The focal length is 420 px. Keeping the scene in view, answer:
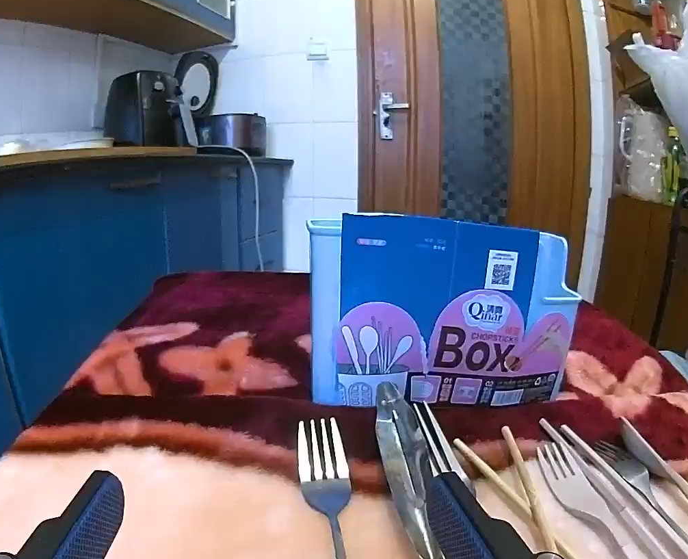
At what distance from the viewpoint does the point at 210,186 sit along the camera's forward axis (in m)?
1.084

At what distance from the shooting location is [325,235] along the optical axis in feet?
0.783

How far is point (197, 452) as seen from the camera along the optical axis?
0.641 feet

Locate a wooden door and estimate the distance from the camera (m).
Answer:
(466,77), 1.378 m

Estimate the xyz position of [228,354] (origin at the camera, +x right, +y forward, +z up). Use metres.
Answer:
(-0.089, 0.313, -0.057)

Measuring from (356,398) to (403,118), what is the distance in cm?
139.0

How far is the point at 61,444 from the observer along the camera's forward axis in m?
0.186

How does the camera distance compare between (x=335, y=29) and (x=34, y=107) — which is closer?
(x=34, y=107)

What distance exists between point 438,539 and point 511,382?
0.615 feet

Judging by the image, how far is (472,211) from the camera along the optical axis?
149.4 cm

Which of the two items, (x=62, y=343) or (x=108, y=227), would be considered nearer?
(x=62, y=343)

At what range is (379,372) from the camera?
0.826 feet

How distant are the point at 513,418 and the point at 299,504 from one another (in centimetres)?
15.3

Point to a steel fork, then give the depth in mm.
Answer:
[329, 508], 166 mm

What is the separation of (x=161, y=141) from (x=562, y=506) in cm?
124.7

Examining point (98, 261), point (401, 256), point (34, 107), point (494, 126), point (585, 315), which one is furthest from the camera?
point (494, 126)

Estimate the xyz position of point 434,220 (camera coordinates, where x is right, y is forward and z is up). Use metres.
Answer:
(0.051, 0.232, 0.034)

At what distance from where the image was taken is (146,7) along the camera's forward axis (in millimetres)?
1008

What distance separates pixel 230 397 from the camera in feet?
0.813
